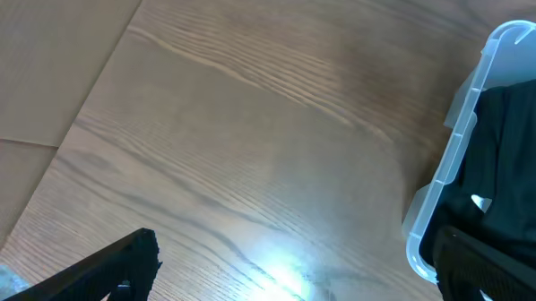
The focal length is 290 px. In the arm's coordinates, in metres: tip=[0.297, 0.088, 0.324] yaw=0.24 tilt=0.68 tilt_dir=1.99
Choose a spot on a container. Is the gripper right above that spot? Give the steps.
Container: at (529, 49)
Where the gripper would land: (319, 211)
Offset right in the image ≈ 0.239 m
Offset up in the image ≈ 0.181 m
Image right, in the arm's axes = (cos(yaw), sin(yaw)) = (cos(0.24), sin(0.24)) = (0.971, 0.238)
Image up, in the arm's axes = (-sin(yaw), cos(yaw)) = (-0.238, 0.971)
Move = offset right × image right + offset up × image up = 0.239 × (0.971, 0.238) + 0.181 × (-0.238, 0.971) = (0.189, 0.233) m
Goal = tip + move = (0.297, 0.088) + (0.189, 0.233) = (0.486, 0.321) m
Distance to move = √(0.189² + 0.233²) = 0.300 m
Lined up (within 0.02 m)? 0.300 ≥ 0.02, so no
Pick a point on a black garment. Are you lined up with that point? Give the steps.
Black garment: at (516, 169)
Where the gripper would land: (319, 211)
Offset right in the image ≈ 0.233 m
Offset up in the image ≈ 0.052 m
Image right, in the arm's axes = (cos(yaw), sin(yaw)) = (cos(0.24), sin(0.24)) = (0.971, 0.238)
Image up, in the arm's axes = (-sin(yaw), cos(yaw)) = (-0.238, 0.971)
Move = offset right × image right + offset up × image up = 0.233 × (0.971, 0.238) + 0.052 × (-0.238, 0.971) = (0.214, 0.106) m
Goal = tip + move = (0.297, 0.088) + (0.214, 0.106) = (0.511, 0.194) m
Distance to move = √(0.214² + 0.106²) = 0.239 m
Lined up (within 0.02 m)? 0.239 ≥ 0.02, so no
